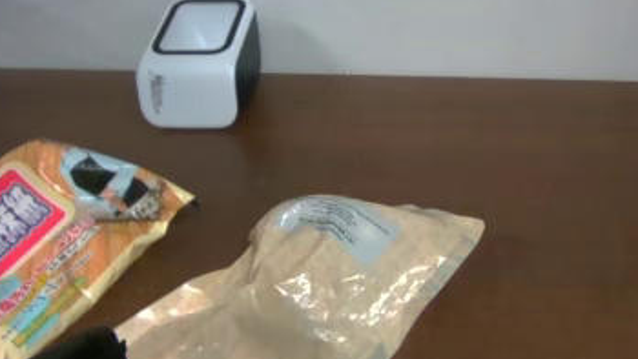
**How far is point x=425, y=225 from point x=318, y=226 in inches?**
2.5 inches

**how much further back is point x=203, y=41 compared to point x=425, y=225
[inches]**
8.0 inches

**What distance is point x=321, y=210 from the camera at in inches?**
14.0 inches

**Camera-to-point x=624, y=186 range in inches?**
16.2 inches

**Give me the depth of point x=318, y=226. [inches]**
13.6 inches

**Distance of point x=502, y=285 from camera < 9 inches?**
no

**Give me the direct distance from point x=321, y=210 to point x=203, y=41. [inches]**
10.3 inches

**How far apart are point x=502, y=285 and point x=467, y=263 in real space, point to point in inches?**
1.1 inches

